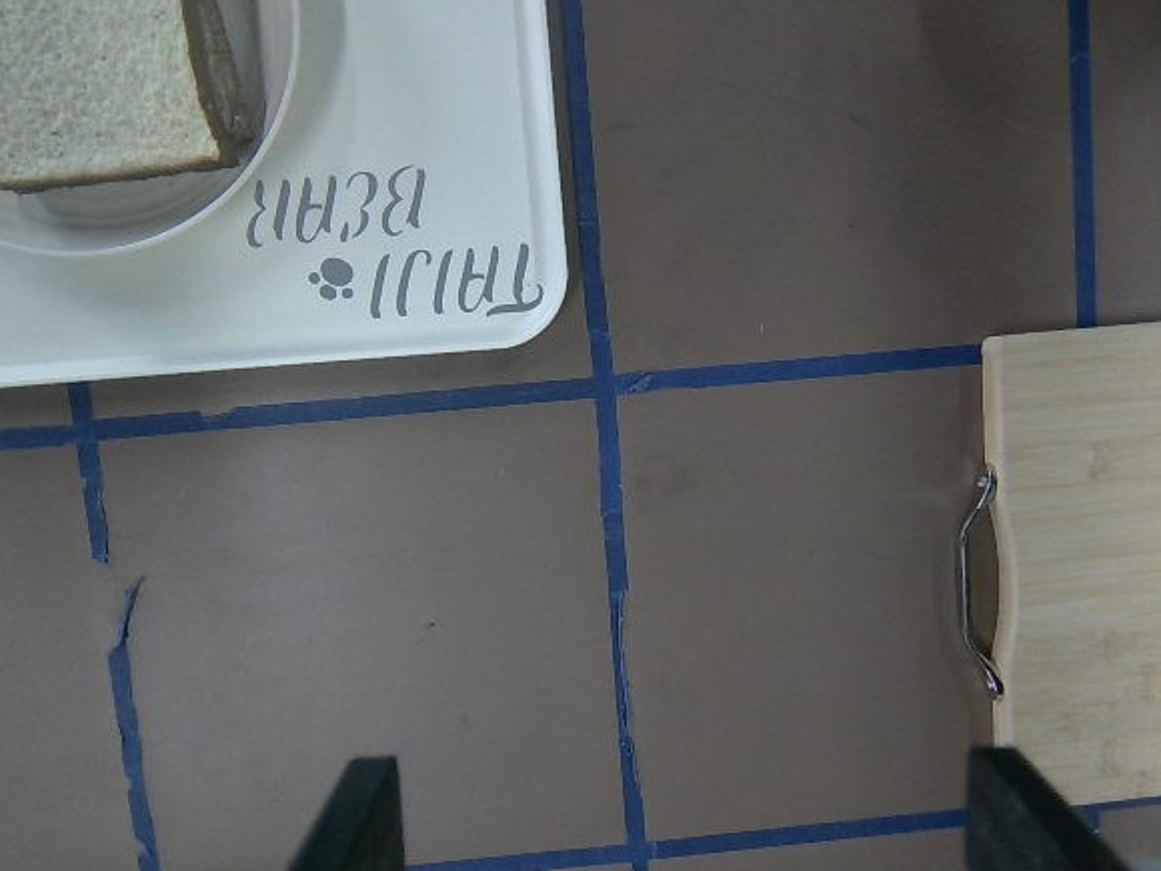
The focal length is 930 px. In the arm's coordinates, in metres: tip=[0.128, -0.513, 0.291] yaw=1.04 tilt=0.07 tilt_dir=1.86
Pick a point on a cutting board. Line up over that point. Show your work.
Cutting board: pixel (1113, 425)
Where the gripper would land: (606, 520)
Offset right in the picture ≈ 0.243 m
Offset up in the picture ≈ 0.040 m
Picture right, in the arm's axes = (cos(yaw), sin(yaw)) = (cos(1.04), sin(1.04)) = (0.506, 0.862)
Picture up, in the arm's axes = (-sin(yaw), cos(yaw)) = (-0.862, 0.506)
Move = offset right × picture right + offset up × picture up = 0.243 × (0.506, 0.862) + 0.040 × (-0.862, 0.506) = (0.088, 0.230) m
New position = tip + move = (0.128, -0.513) + (0.088, 0.230) = (0.216, -0.283) m
Distance to move = √(0.088² + 0.230²) = 0.246 m
Lined up already (within 0.02 m)? 0.246 ≥ 0.02, so no
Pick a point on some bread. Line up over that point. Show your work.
Bread: pixel (99, 67)
Where the gripper would land: (606, 520)
Offset right in the picture ≈ -0.205 m
Offset up in the picture ≈ 0.202 m
Picture right, in the arm's axes = (cos(yaw), sin(yaw)) = (cos(1.04), sin(1.04)) = (0.506, 0.862)
Picture up, in the arm's axes = (-sin(yaw), cos(yaw)) = (-0.862, 0.506)
Move = offset right × picture right + offset up × picture up = -0.205 × (0.506, 0.862) + 0.202 × (-0.862, 0.506) = (-0.278, -0.074) m
New position = tip + move = (0.128, -0.513) + (-0.278, -0.074) = (-0.150, -0.587) m
Distance to move = √((-0.278)² + (-0.074)²) = 0.288 m
Lined up already (within 0.02 m)? 0.288 ≥ 0.02, so no
